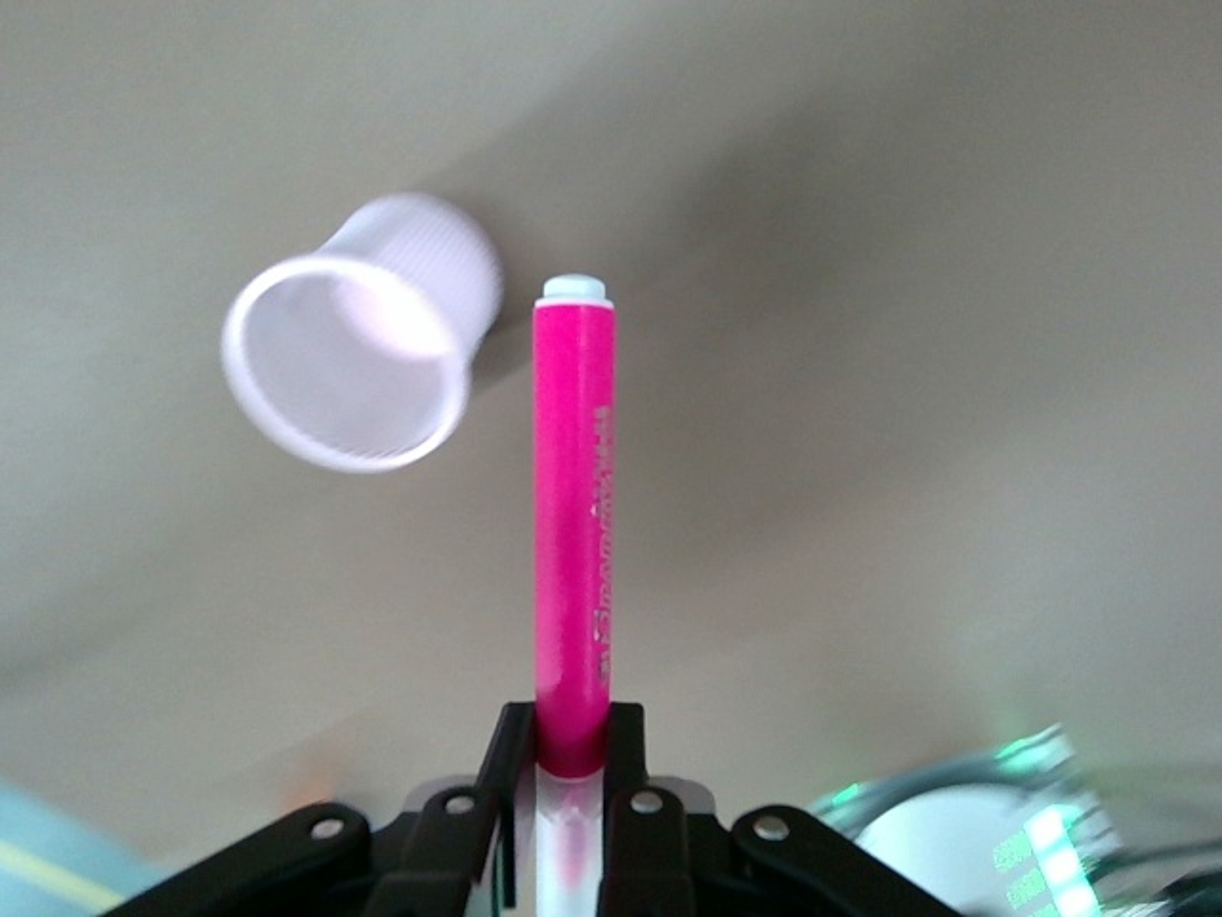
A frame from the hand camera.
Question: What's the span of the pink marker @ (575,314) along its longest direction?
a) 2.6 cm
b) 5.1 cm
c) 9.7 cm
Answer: c) 9.7 cm

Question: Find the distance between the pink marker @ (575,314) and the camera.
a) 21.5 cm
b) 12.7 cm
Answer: b) 12.7 cm

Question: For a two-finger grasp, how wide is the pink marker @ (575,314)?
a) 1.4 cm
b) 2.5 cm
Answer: a) 1.4 cm

